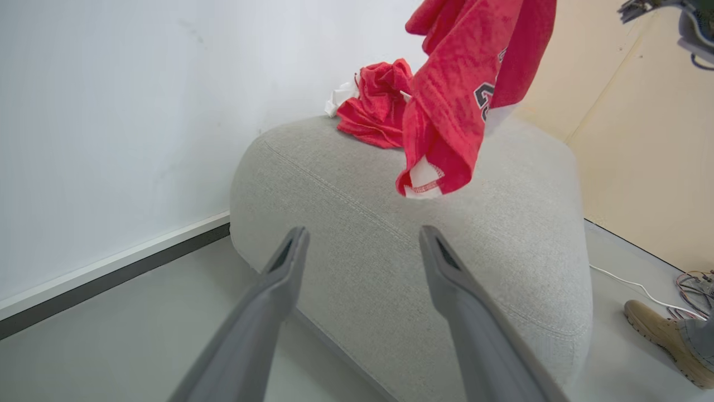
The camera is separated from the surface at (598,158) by 131 cm.
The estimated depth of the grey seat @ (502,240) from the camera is 33 cm.
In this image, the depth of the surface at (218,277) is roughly 58 cm.
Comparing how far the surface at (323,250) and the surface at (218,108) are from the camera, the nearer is the surface at (323,250).
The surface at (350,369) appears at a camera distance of 50 cm.
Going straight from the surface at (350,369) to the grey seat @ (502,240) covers 36 cm.
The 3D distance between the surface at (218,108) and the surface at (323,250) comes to 34 cm.
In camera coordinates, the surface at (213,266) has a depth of 60 cm.
